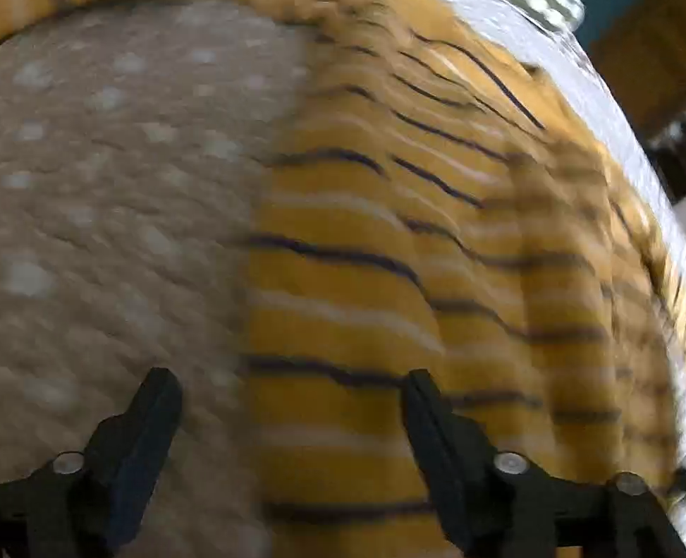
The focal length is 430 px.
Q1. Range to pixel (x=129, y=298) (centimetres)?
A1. 12 cm.

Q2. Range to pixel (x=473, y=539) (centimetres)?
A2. 7 cm.

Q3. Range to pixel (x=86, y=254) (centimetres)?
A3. 12 cm.

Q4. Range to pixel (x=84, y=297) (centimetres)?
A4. 11 cm.

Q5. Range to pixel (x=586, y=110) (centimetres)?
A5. 53 cm.

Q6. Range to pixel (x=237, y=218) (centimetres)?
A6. 16 cm.

